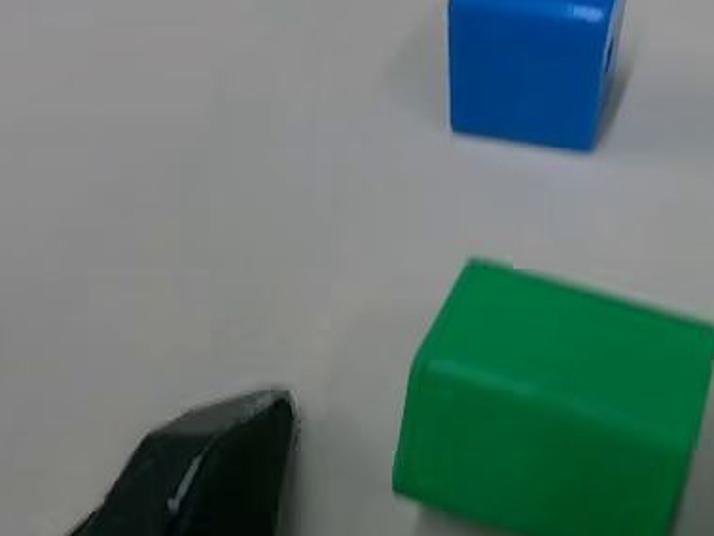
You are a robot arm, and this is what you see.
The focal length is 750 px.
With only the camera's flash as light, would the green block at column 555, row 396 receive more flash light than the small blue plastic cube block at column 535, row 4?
yes

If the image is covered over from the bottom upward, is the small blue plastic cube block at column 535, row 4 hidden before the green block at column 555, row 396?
no

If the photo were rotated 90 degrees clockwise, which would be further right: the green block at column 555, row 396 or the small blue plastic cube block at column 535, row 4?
the small blue plastic cube block

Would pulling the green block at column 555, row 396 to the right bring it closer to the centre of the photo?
no

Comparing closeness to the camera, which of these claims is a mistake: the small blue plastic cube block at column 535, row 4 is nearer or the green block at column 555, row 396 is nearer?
the small blue plastic cube block is nearer

